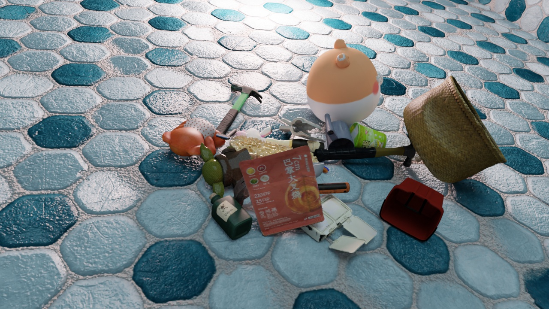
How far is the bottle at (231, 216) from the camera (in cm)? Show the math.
Edges: (211, 194), (245, 234)
Physical span parallel to the image plane ≈ 13.1 cm
Span in the image = √((245 − 211)² + (234 − 194)²) = 52 px
Focal length ≈ 390 px
Distance = focal length × physical span ÷ span in the image = 390 × 13.1 ÷ 52 = 98.2 cm
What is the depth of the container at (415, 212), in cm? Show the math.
Edges: (386, 196), (439, 223)
Physical span parallel to the image plane ≈ 15.6 cm
Span in the image = √((439 − 386)² + (223 − 196)²) = 59 px
Distance = focal length × physical span ÷ span in the image = 390 × 15.6 ÷ 59 = 103.1 cm
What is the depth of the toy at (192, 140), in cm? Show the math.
Edges: (163, 133), (217, 148)
Physical span parallel to the image plane ≈ 16.5 cm
Span in the image = √((217 − 163)² + (148 − 133)²) = 56 px
Distance = focal length × physical span ÷ span in the image = 390 × 16.5 ÷ 56 = 114.9 cm
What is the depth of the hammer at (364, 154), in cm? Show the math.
Edges: (318, 160), (415, 154)
Physical span parallel to the image plane ≈ 30.5 cm
Span in the image = √((415 − 318)² + (160 − 154)²) = 97 px
Distance = focal length × physical span ÷ span in the image = 390 × 30.5 ÷ 97 = 122.6 cm
